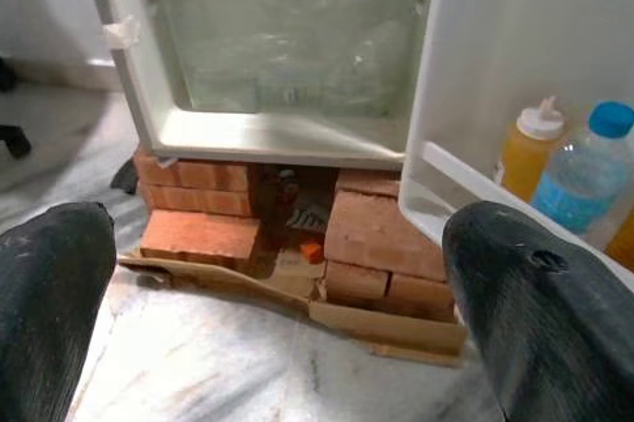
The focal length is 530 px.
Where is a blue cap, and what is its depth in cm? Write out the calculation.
Position in the image: (612, 120)
Edge pixels: (612, 102), (612, 137)
Apparent size = 137 - 102 = 35 px
Real size ≈ 2.7 cm
Distance = focal length · real size / apparent size = 530 · 2.7 / 35 = 40.9 cm
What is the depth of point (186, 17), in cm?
76.1
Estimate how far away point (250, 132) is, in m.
0.853
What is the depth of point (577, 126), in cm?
44.6
